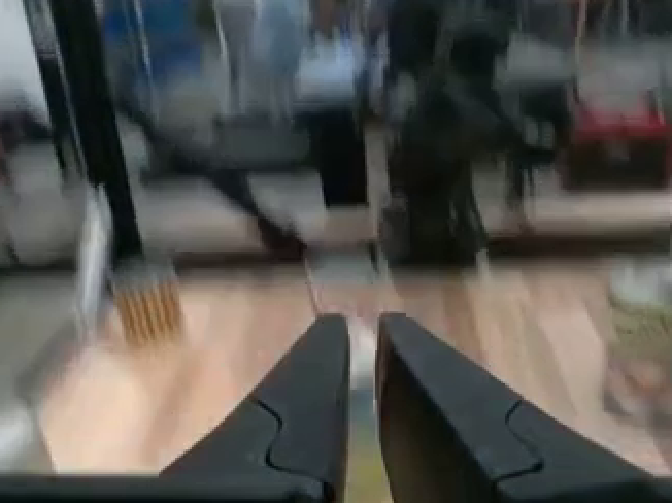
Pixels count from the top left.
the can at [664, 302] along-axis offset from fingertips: 30 cm
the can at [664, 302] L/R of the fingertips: right
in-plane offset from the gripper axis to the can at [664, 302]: 23 cm to the right / 14 cm down
